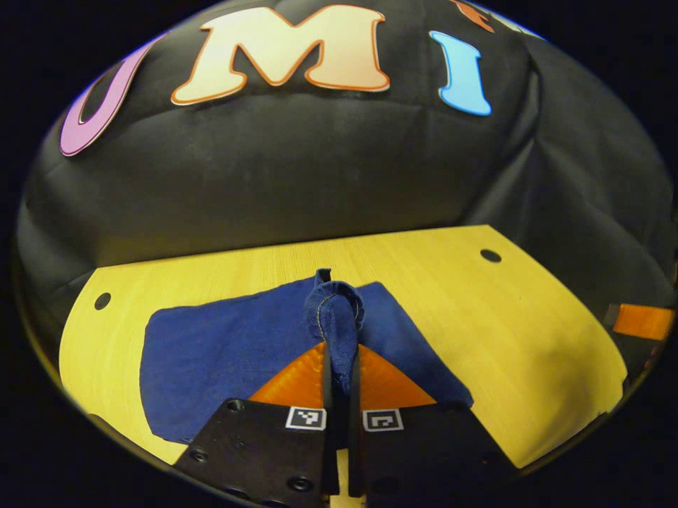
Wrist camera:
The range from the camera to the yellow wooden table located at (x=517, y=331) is 10.5in.
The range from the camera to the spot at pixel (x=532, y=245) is 16.3in.
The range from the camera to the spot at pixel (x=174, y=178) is 11.9in.
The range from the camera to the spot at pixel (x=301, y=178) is 14.4in.
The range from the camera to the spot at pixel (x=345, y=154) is 13.7in.
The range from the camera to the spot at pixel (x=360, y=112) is 11.7in.
